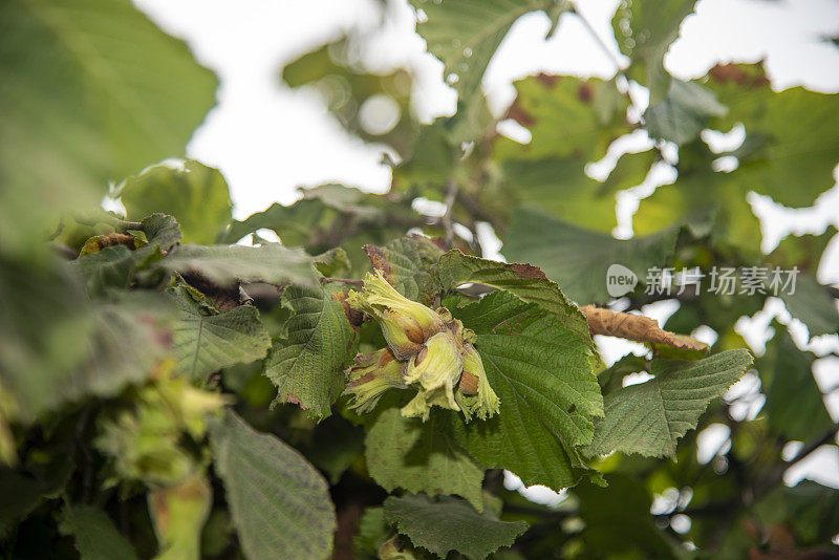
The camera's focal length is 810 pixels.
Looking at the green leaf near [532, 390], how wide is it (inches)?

2.8 in.

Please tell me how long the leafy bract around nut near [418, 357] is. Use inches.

2.4 in.

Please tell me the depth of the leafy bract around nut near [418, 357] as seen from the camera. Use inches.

10.4 in.

